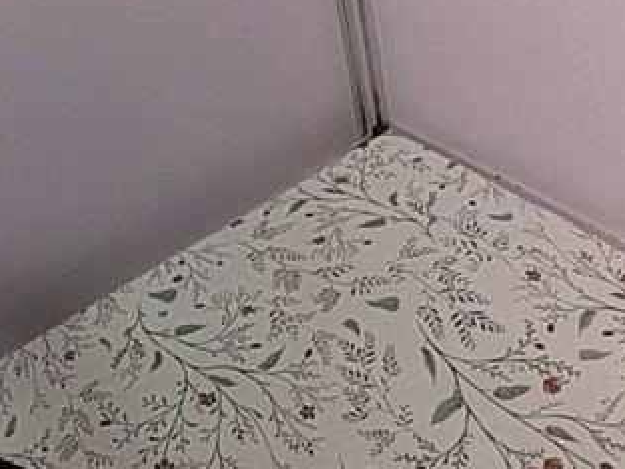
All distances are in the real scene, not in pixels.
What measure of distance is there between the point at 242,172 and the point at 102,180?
18.0 centimetres

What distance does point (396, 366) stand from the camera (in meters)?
0.570

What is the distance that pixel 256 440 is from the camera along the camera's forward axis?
531mm

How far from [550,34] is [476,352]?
0.298 meters

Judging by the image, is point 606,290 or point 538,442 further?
point 606,290

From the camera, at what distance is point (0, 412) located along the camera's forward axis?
23.18 inches

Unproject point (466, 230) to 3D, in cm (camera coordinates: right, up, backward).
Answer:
(15.7, 0.5, -68.5)

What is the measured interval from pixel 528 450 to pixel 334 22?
54.3 centimetres

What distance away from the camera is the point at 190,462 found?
0.522 m

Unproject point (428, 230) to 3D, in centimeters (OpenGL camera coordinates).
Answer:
(11.9, 0.4, -69.5)

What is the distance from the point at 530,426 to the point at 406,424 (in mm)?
99

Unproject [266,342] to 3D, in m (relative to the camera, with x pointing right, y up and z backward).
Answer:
(-0.041, -0.098, -0.612)

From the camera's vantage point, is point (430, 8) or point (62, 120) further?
point (430, 8)

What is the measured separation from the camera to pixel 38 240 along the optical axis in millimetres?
680

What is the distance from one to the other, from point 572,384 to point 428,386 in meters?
0.120

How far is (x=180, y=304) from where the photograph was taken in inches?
26.27

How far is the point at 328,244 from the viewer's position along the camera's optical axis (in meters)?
0.704

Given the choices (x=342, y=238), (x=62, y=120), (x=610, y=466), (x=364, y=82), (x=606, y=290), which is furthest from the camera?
(x=364, y=82)

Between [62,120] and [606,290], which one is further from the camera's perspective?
[62,120]

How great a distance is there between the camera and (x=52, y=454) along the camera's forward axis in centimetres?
54.4

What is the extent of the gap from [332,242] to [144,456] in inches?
11.53

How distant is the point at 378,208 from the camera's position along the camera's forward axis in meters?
0.738

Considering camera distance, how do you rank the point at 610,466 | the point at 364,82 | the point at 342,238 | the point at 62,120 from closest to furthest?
the point at 610,466
the point at 62,120
the point at 342,238
the point at 364,82
